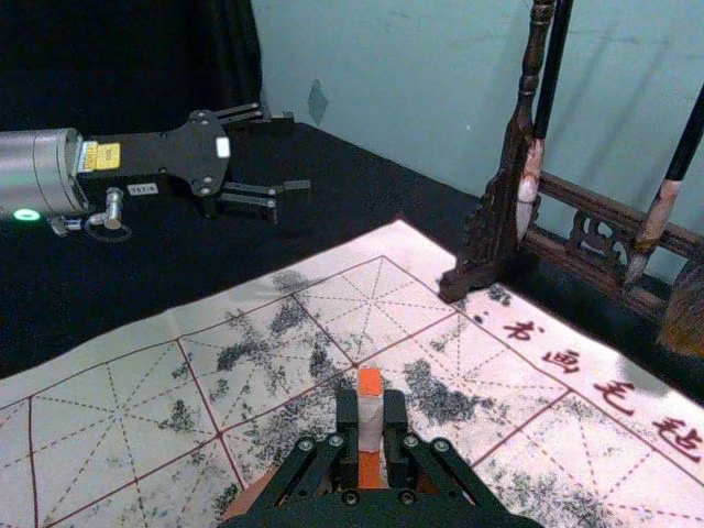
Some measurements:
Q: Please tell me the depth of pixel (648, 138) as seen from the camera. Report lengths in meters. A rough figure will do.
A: approximately 0.34 meters
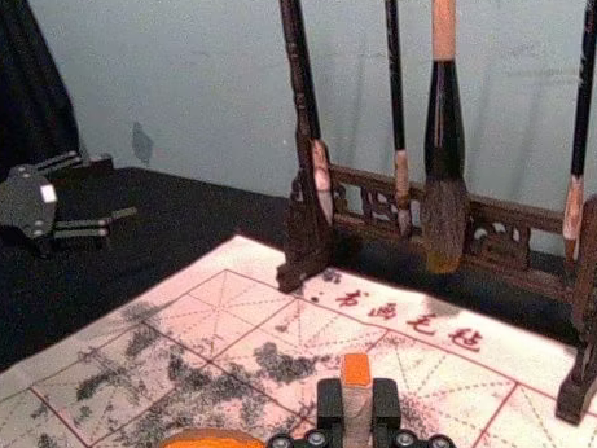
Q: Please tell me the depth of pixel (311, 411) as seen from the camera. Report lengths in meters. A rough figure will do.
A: approximately 0.33 meters
